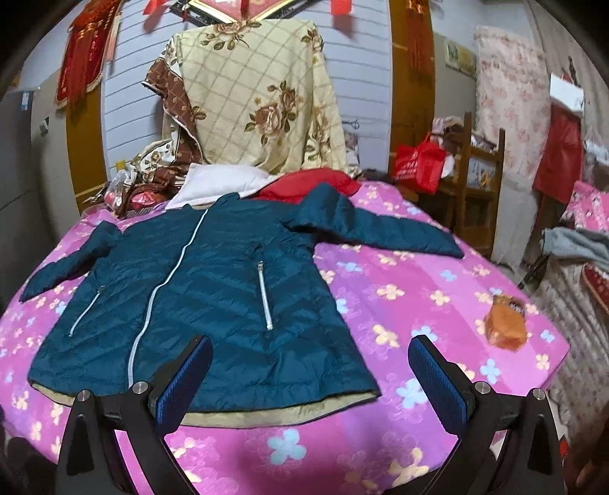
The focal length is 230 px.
**How far away does pixel (264, 152) sit from the point where this was shot? No need to be exact.**
I'd say 40 inches.

**What is the distance between pixel (225, 155) and the orange packet at (506, 323), measured point to point? No need to be exact.**
approx 49 inches

**When you look at this photo, can you tell me which of the two, the orange packet at (506, 323) or pixel (430, 162), is positioned farther away from the camera that took it?**
Looks like pixel (430, 162).

**Need depth of pixel (118, 371) from the camera. No need to be exact.**
8 inches, roughly.

